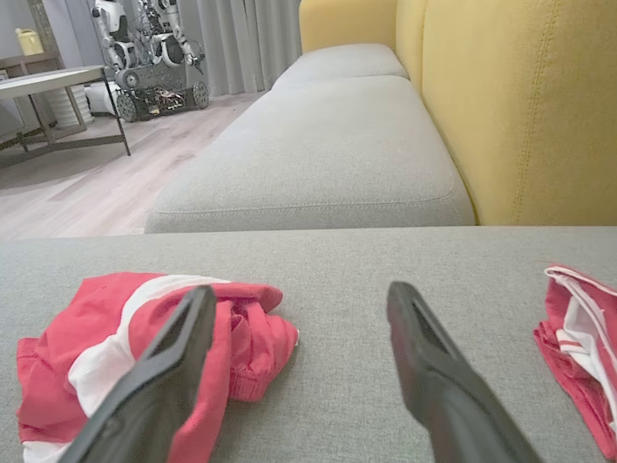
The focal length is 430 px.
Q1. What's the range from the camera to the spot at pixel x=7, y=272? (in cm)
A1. 50.7 cm

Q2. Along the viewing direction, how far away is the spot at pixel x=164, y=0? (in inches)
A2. 127.9 in

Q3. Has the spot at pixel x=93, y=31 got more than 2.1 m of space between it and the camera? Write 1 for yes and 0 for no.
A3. 1

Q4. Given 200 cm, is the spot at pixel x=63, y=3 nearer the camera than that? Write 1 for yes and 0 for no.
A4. 0

